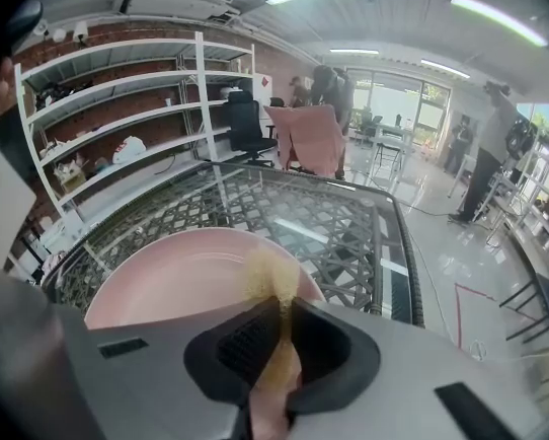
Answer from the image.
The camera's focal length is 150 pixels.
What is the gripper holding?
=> A brush-like object with pale yellow bristles
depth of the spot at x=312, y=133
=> I'd say 1.063 m.
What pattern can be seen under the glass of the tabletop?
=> A woven, criss-cross lattice pattern can be seen under the glass.
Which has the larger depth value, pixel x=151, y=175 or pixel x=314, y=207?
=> That's pixel x=151, y=175.
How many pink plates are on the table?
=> There is one pink plate on the table.
